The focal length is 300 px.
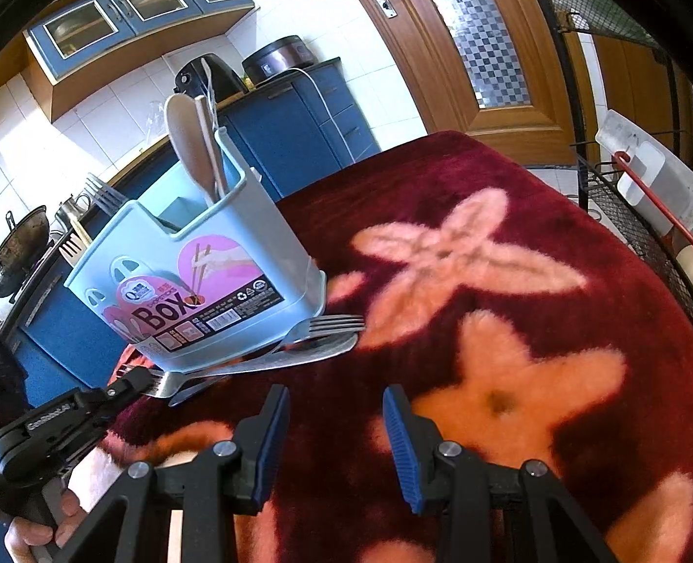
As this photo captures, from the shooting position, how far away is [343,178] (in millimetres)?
393

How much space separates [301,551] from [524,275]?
179mm

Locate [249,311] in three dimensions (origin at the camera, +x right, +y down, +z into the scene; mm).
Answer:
(-66, 19, 195)

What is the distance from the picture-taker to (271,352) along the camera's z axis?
19.8 centimetres

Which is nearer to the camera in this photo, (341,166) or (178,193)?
(178,193)

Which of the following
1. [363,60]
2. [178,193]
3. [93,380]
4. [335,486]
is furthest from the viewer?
[363,60]

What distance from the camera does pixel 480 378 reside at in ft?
0.38

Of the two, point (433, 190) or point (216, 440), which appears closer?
point (216, 440)

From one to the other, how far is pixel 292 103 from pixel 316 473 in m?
1.23

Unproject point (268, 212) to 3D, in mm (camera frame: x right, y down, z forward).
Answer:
(-51, -46, 190)

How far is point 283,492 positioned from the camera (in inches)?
4.39

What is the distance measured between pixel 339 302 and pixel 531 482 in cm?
16.7

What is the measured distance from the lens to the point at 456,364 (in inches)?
4.96

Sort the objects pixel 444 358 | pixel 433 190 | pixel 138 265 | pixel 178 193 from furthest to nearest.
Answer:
pixel 433 190, pixel 178 193, pixel 138 265, pixel 444 358

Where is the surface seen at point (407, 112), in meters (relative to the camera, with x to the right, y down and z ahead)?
(0.304, -0.854, 1.308)

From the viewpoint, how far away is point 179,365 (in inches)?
9.14

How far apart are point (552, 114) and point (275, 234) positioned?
140.7 centimetres

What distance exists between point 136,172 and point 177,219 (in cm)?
62.8

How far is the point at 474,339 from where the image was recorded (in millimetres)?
132

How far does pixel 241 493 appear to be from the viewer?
59 millimetres

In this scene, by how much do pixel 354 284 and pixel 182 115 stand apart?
0.16m

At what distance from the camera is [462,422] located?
0.339 feet

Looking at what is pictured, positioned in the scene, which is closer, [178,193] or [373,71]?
[178,193]
